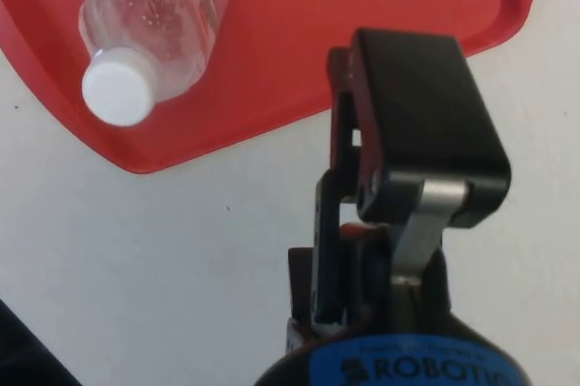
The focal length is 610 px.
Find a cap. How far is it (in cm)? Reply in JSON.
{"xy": [119, 86], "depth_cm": 27.1}
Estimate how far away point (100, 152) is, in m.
0.531
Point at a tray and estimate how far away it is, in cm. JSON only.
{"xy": [265, 65], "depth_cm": 49.6}
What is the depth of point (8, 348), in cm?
166.5
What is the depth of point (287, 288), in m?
0.650
